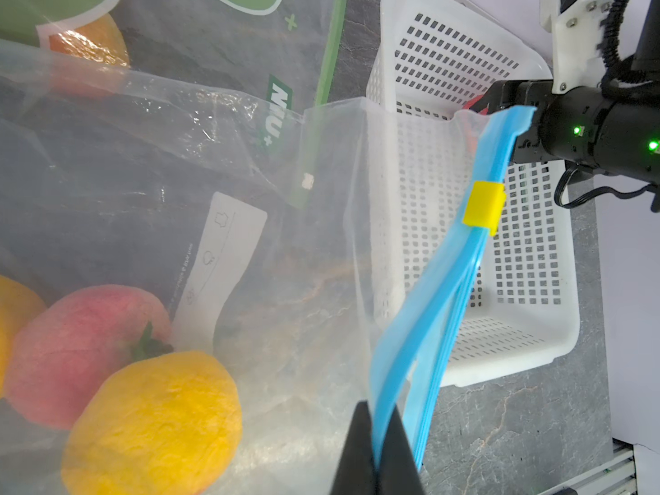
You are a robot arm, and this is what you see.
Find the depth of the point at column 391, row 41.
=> Around 10.6 inches.
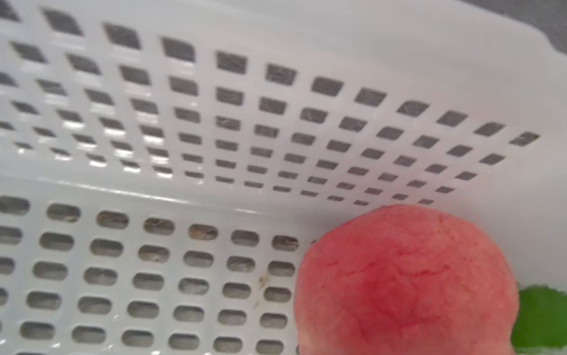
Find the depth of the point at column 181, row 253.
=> Around 6.6 inches.
